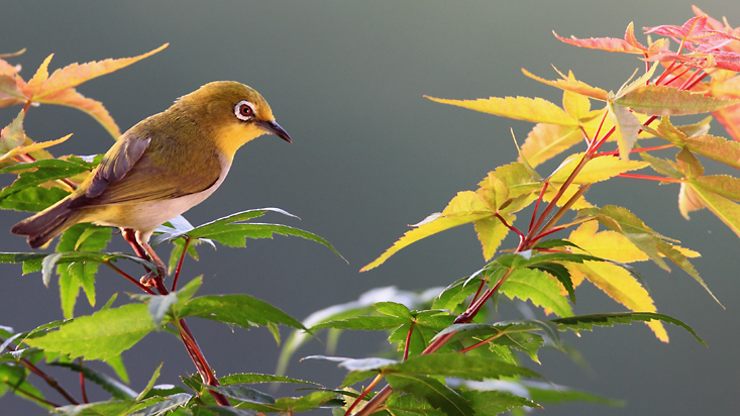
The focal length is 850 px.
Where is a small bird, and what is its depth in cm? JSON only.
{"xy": [162, 168], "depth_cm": 29.9}
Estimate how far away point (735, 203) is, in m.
0.272
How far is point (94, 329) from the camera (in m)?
0.229
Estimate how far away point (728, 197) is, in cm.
26.9
